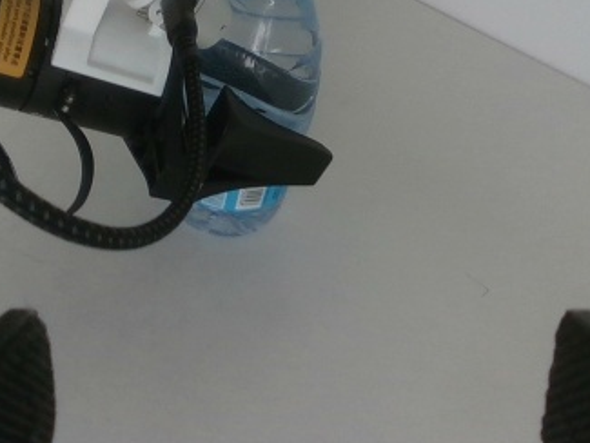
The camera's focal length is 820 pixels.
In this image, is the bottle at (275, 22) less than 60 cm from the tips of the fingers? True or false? True
